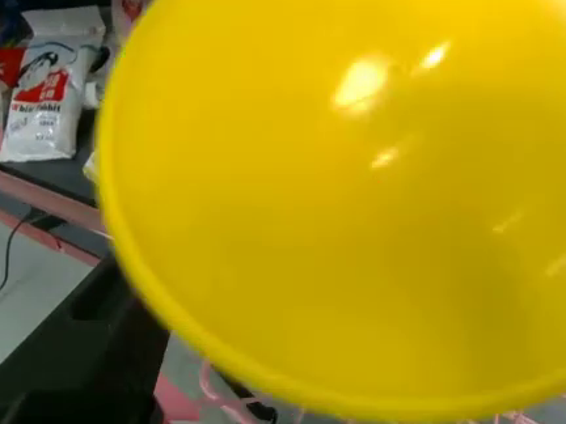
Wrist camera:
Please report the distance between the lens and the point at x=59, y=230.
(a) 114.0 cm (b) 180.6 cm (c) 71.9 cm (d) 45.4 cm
a
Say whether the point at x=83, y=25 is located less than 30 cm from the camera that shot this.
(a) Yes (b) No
b
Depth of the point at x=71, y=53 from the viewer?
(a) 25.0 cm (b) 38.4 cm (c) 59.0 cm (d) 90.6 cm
c
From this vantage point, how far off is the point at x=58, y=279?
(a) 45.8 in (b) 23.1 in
a
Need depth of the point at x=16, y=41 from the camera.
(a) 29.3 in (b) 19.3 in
a
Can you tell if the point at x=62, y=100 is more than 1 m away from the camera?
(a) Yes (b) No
b
